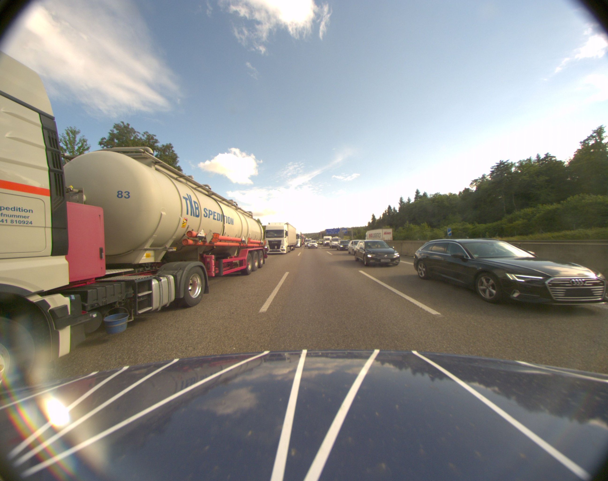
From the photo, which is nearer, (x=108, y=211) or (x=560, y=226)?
(x=108, y=211)

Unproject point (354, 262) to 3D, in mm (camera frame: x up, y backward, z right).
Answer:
(-1391, -14843, 3395)

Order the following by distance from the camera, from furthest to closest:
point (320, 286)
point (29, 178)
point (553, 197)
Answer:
point (553, 197) → point (320, 286) → point (29, 178)

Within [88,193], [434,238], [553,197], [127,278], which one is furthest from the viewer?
[553,197]

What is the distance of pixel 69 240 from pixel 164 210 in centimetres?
188

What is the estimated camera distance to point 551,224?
113ft

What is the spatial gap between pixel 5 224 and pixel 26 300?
2.55 ft

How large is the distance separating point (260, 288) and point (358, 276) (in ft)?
14.3

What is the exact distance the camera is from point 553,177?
227ft

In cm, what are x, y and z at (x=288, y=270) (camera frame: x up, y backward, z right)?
(-155, -1218, -95)

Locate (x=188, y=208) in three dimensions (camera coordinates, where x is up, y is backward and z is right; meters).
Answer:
(0.87, -5.43, -2.97)

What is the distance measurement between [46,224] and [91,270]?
41.6 inches

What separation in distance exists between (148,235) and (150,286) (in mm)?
997

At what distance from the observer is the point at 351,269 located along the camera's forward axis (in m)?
11.7

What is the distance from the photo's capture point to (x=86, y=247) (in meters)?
3.09

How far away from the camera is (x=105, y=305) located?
320 cm

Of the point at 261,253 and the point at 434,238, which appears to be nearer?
the point at 261,253

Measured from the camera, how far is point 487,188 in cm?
7871

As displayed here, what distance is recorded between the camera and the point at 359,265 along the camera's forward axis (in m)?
13.5

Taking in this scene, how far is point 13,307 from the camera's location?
2.09 metres

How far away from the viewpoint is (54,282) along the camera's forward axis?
2423 millimetres

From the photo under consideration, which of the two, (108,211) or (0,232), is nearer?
(0,232)

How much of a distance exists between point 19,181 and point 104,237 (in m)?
1.71
